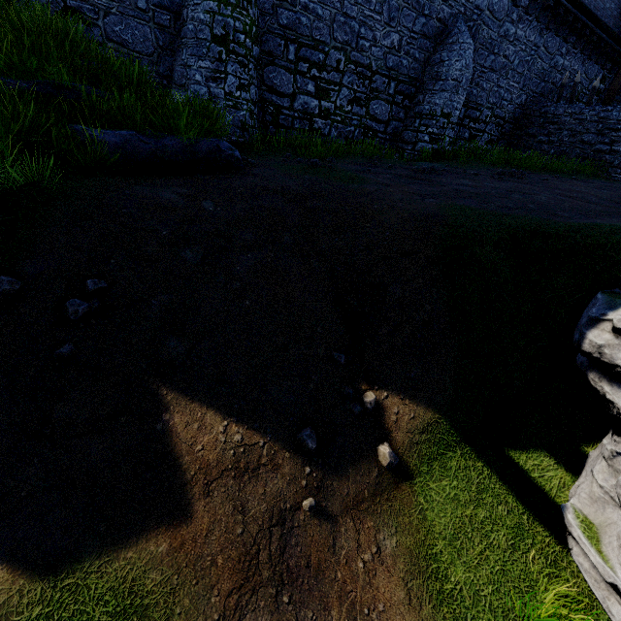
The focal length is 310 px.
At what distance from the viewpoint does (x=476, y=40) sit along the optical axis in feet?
47.6

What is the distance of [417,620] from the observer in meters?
3.78

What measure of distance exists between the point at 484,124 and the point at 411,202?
50.0 ft

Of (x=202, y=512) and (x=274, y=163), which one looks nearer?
(x=202, y=512)

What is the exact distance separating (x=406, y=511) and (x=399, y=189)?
22.4 feet

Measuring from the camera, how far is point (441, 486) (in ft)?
15.6

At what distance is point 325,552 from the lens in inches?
150

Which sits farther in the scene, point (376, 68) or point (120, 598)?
point (376, 68)

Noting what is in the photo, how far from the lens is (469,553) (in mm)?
4355

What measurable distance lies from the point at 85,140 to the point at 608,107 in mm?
22407

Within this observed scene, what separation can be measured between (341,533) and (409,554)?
3.47 ft

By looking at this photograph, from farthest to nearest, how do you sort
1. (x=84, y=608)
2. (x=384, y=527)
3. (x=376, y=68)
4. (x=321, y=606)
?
(x=376, y=68)
(x=384, y=527)
(x=321, y=606)
(x=84, y=608)

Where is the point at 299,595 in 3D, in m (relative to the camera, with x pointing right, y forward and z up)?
(-0.12, 3.46, -3.17)

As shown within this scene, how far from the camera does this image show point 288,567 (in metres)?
3.55

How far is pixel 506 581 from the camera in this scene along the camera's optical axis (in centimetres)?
423

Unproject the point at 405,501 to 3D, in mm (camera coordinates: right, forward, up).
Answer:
(1409, 4625, -2840)

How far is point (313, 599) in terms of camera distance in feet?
11.5

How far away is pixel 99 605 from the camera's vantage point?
9.30 ft

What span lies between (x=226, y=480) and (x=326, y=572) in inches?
63.5

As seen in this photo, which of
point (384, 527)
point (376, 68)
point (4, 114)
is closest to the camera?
point (384, 527)

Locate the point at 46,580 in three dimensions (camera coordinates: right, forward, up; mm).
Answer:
(-2387, 2803, -2439)

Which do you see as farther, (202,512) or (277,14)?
(277,14)

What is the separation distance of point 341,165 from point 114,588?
10363 mm
